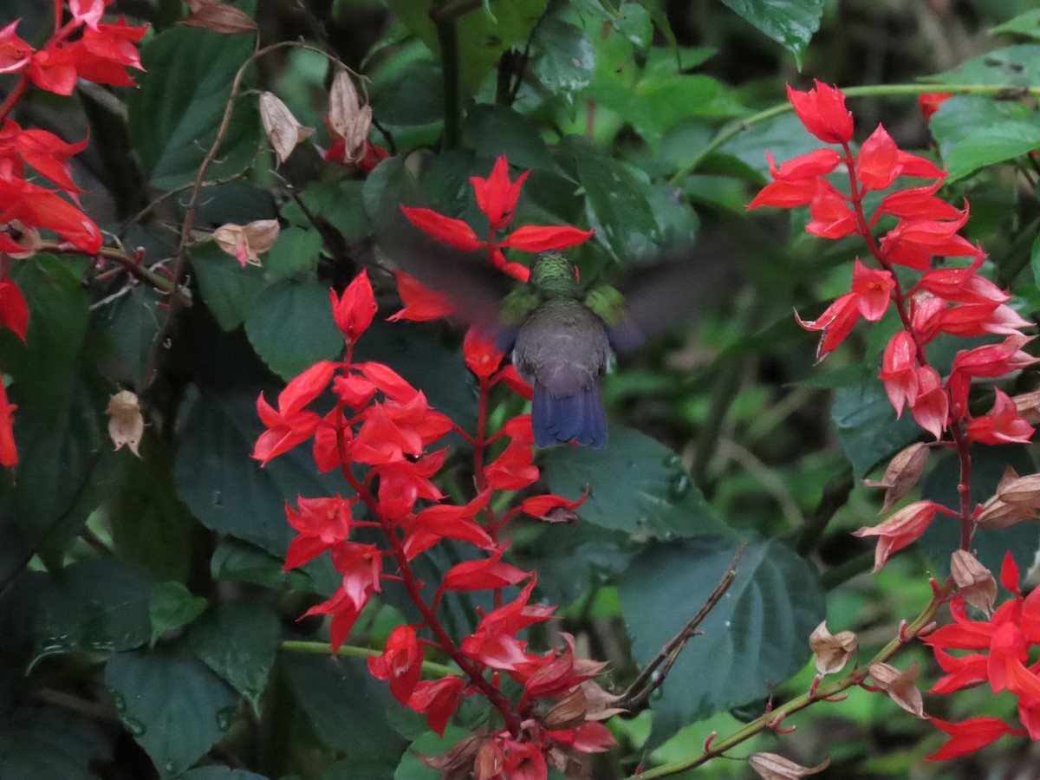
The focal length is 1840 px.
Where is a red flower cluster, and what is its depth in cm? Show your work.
Location: (499, 217)
Edges: (401, 207), (588, 236)
Size in pixels = √((588 − 401)² + (236 − 207)²) = 189 px
True size ≈ 5.1 cm
Distance from the camera = focal length × true size / size in pixels = 1840 × 5.1 / 189 = 49.7 cm
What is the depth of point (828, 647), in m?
0.469
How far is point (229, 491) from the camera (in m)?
0.554
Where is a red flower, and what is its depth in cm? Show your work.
Location: (291, 412)
Edges: (259, 459), (328, 360)
Size in pixels = √((328 − 259)² + (459 − 360)²) = 121 px
True size ≈ 2.9 cm
Distance from the camera = focal length × true size / size in pixels = 1840 × 2.9 / 121 = 44.1 cm
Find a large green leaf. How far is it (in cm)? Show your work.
Location: (729, 630)
Edges: (635, 659), (818, 581)
Size in pixels = √((818 − 635)² + (659 − 581)²) = 199 px
True size ≈ 6.1 cm
Distance from the camera = focal length × true size / size in pixels = 1840 × 6.1 / 199 = 56.4 cm
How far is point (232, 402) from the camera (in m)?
0.579
